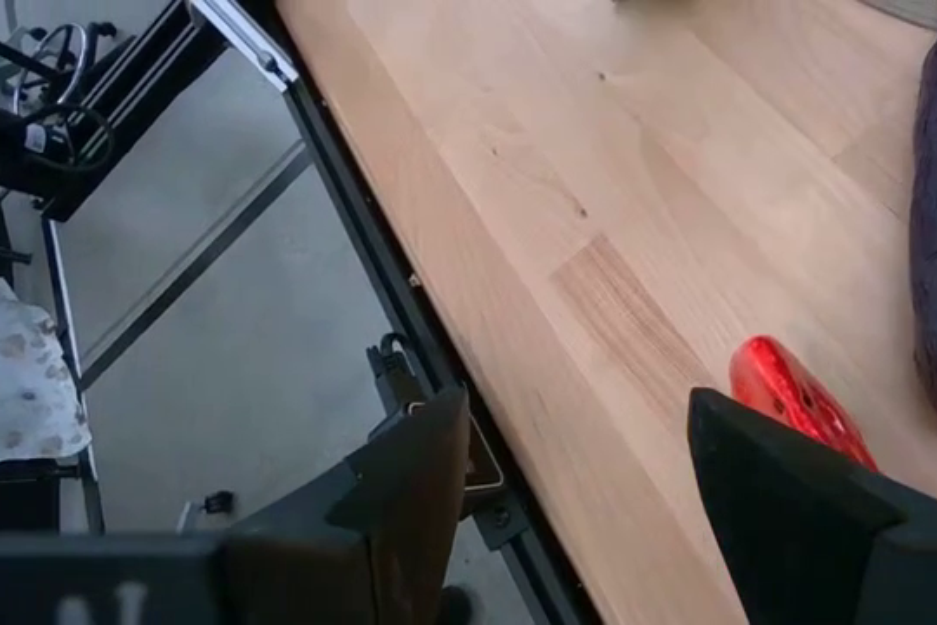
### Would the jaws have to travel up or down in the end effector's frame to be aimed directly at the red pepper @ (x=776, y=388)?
Shift down.

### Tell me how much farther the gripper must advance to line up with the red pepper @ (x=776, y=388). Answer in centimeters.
Something like 5.5cm.

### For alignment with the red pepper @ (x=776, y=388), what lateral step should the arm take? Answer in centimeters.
About 6.2cm to the right.

